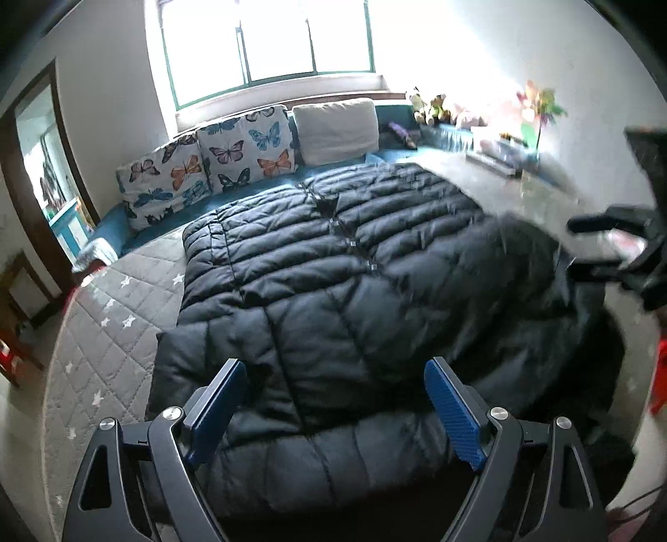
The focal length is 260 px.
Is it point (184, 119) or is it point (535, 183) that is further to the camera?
point (184, 119)

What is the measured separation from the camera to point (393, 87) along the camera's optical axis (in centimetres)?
214.4

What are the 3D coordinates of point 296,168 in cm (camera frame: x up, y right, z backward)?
(86.6, -24.3, -169.2)

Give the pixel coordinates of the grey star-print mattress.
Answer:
(109, 333)

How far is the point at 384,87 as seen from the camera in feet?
7.379

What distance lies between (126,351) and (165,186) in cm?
162.1

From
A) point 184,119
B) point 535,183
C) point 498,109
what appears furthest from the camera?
point 184,119

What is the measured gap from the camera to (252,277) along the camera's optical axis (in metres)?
0.270

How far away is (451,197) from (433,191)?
0.034 meters

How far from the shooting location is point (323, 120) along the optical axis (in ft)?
5.066

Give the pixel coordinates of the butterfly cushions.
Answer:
(208, 166)

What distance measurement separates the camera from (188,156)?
138.6 cm

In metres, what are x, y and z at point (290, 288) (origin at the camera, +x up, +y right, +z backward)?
(0.000, -0.039, -0.252)

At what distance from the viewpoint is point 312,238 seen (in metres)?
0.321

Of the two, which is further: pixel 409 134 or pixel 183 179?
pixel 409 134

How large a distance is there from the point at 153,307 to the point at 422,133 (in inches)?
91.26

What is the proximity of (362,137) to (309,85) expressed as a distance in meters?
1.090

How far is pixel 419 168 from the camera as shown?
0.447m

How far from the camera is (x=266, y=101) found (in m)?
1.957
